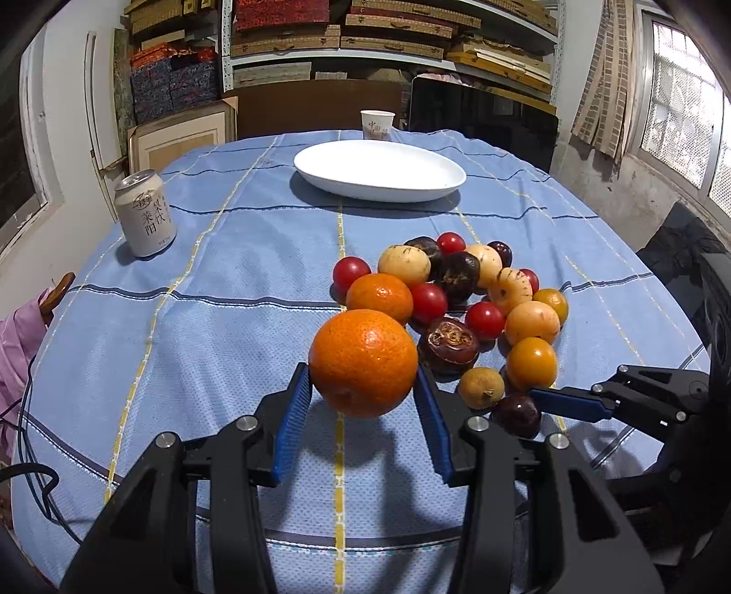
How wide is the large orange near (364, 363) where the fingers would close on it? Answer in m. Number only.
0.042
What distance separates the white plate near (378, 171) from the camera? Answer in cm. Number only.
41.9
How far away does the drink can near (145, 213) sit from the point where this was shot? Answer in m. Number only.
0.220
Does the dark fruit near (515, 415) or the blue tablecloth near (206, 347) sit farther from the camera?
blue tablecloth
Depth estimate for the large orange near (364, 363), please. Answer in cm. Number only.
9.8
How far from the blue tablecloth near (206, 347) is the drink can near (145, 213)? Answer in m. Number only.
0.175
